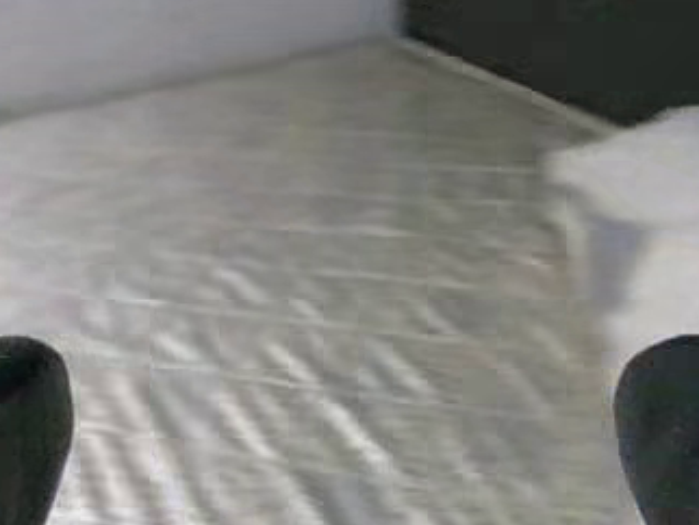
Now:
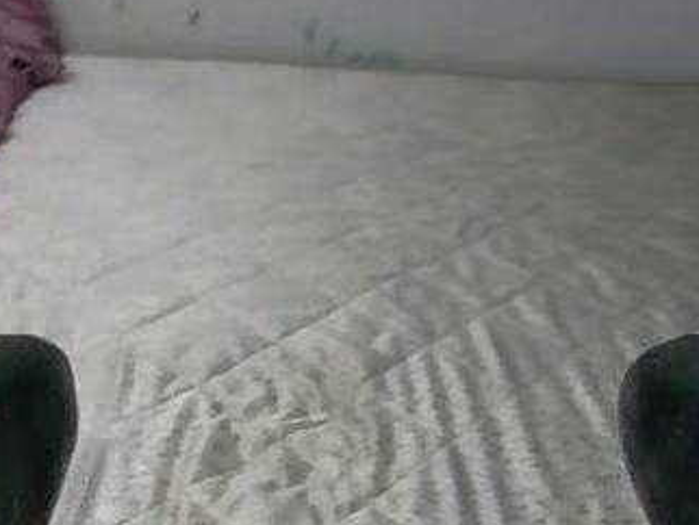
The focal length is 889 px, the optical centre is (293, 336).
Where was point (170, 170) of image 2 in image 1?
out of view
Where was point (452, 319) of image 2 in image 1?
[95, 381]
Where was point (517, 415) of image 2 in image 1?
[176, 464]
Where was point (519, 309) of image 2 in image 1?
[161, 344]
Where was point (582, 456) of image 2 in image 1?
[248, 488]
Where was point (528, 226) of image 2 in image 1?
[160, 251]
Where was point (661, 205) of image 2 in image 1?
[285, 186]
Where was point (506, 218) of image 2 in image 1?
[138, 248]
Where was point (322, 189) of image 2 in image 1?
out of view
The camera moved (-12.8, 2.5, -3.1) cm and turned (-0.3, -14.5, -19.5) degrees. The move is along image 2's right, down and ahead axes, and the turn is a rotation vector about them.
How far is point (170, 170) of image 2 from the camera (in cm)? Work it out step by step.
In image 1: out of view, so can't triangulate
Estimated depth ≈ 106.6 cm
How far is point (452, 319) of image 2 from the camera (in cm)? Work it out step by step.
In image 1: (95, 381)
Lens distortion: small
Corrected for the turn = (95, 381) rotated by (0.3, 14.5, 19.5) degrees = (316, 346)
Disparity in x = 316 - 452 = -136 px
Pixels from centre = 316 - 293 = 23 px
Depth = (focal length · move right - pixels from centre · move ahead) / disparity = (889 · (-12.8) - 23 · (-3.1)) / (-136) = (-11379.2 - (-71.3)) / (-136) = -11307.9 / (-136) = 83.1 cm
